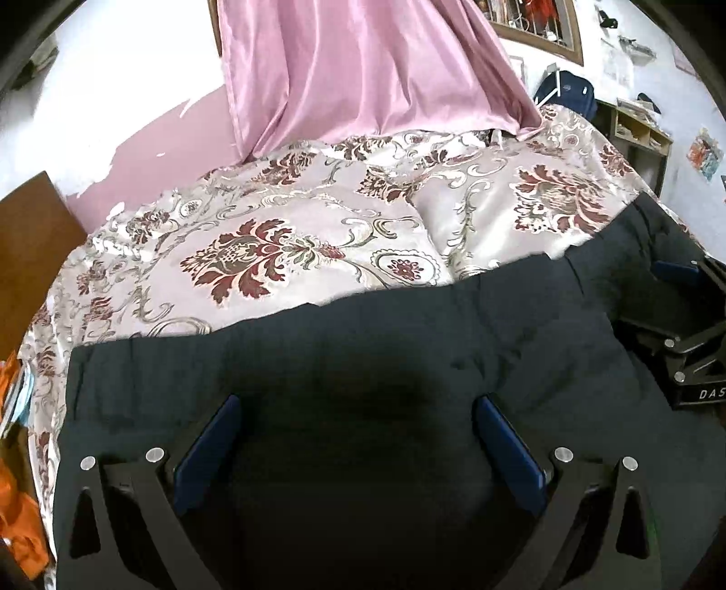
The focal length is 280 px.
**Question:** does the camera sit more than 2 metres from the spot at pixel (x=205, y=140)
[A] Yes
[B] No
**Answer:** B

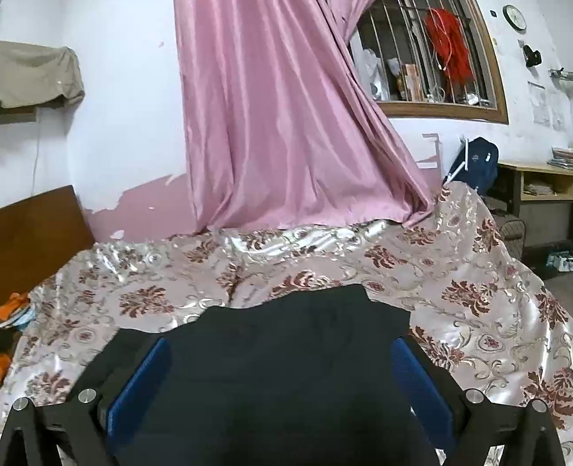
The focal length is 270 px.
**Question:** does the camera sit more than 0.1 metres from the spot at pixel (x=278, y=305)
[A] No
[B] Yes
**Answer:** B

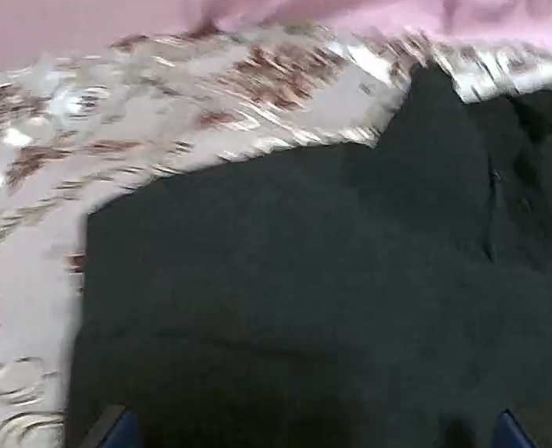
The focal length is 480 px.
**Question:** does the camera sit more than 0.2 metres from the spot at pixel (x=340, y=377)
[A] Yes
[B] No
**Answer:** B

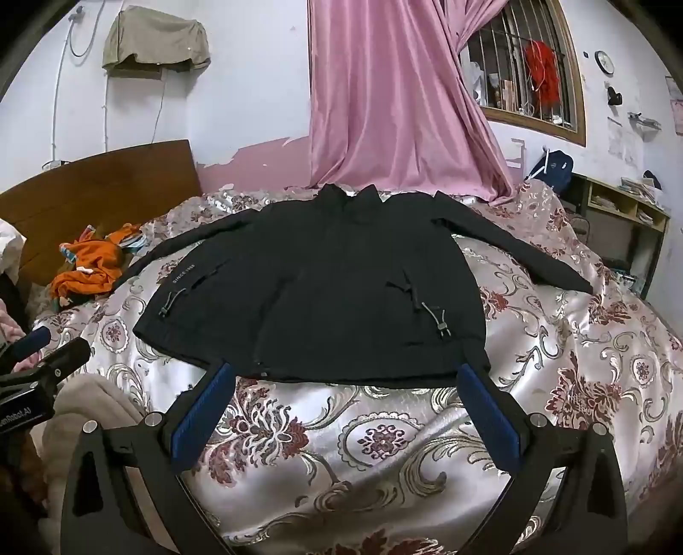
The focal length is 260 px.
**Question:** does the camera sit more than 0.4 metres from the spot at pixel (x=518, y=115)
[A] No
[B] Yes
**Answer:** B

